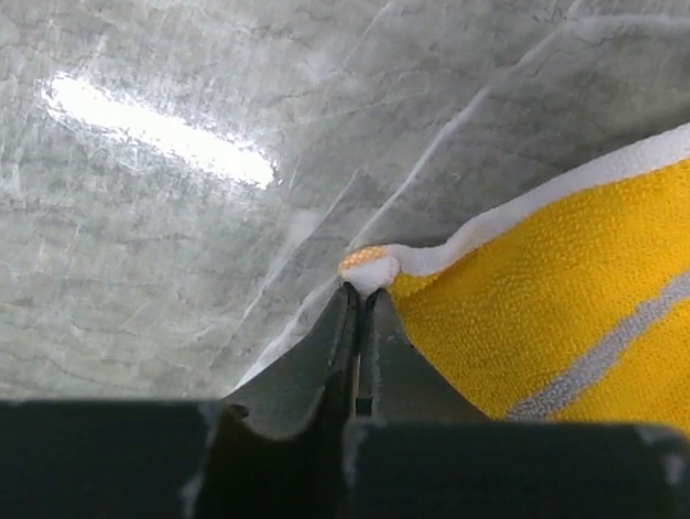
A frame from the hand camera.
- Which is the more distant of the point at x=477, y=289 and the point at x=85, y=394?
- The point at x=85, y=394
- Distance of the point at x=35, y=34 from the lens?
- 0.129m
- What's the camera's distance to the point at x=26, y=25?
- 0.129m
